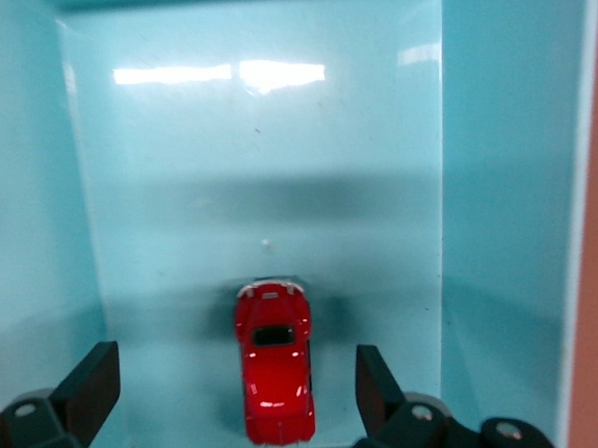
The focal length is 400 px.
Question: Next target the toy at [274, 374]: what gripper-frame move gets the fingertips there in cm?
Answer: 1.5 centimetres right, 4.1 centimetres down and 5.8 centimetres forward

